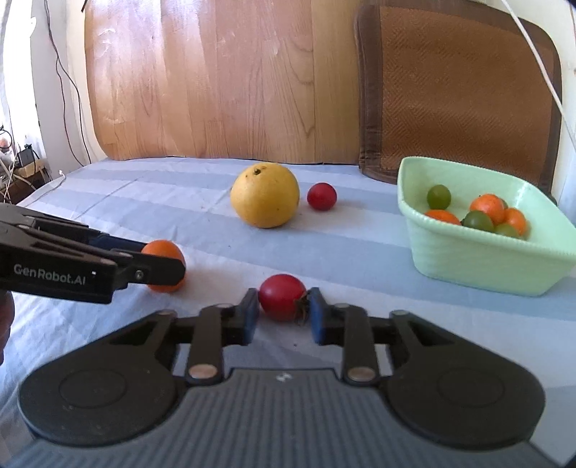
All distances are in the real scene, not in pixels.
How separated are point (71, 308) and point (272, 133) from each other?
0.403 m

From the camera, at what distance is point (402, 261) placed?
19.9 cm

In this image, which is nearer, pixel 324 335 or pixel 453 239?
pixel 324 335

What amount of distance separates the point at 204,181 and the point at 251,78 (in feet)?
0.671

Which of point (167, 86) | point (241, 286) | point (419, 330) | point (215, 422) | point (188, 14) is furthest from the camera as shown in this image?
point (167, 86)

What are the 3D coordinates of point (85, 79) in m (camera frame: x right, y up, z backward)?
(-0.611, 0.472, -0.556)

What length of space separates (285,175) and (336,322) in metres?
0.168

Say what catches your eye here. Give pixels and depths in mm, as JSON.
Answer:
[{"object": "big yellow fruit", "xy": [265, 200], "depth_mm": 229}, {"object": "green basin", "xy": [468, 252], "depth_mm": 143}, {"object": "small red fruit", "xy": [282, 297], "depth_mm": 134}]

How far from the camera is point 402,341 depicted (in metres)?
0.070

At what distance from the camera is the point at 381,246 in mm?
218

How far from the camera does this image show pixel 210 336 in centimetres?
7.3

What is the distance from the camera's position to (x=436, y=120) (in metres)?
0.349

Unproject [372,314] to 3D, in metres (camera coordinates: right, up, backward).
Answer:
(0.056, -0.052, -0.157)

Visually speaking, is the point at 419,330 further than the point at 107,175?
No

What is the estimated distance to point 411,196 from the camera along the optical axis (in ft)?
0.842

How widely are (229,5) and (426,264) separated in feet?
1.672

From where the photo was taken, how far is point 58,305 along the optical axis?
165 mm

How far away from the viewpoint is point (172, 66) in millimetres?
453
